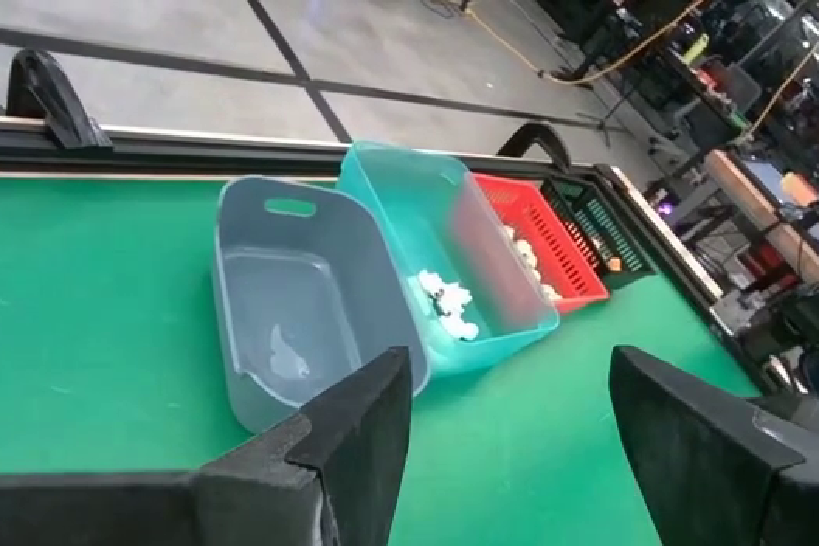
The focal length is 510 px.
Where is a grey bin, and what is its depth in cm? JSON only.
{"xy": [311, 300], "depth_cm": 34.5}
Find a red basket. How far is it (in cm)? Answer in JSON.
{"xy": [520, 207], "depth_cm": 54.9}
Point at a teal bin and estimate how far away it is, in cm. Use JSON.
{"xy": [418, 188], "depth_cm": 46.3}
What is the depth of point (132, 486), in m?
0.04
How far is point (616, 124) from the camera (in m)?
4.75
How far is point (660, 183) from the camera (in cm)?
278.2
